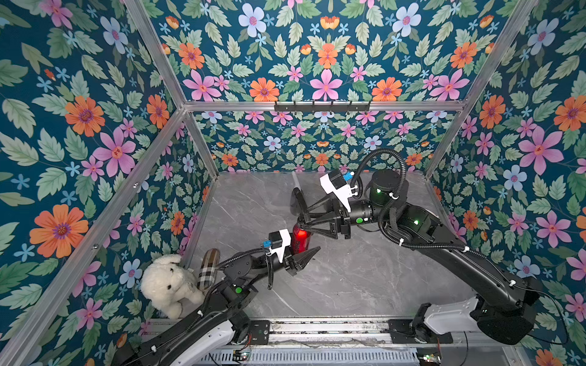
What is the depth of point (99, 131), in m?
0.60
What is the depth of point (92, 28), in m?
0.58
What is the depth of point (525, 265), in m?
0.72
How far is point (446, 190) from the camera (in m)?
1.12
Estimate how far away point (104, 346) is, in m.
0.61
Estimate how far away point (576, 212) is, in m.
0.58
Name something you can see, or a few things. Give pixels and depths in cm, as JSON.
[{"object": "white plush dog", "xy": [166, 284], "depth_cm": 67.8}, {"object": "black hook rail", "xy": [350, 108], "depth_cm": 93.9}, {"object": "plaid cylinder pouch", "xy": [207, 273], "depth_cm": 84.8}]
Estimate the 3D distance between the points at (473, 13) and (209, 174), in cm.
129.1
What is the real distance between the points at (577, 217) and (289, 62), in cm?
97.3
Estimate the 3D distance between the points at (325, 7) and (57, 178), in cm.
84.6
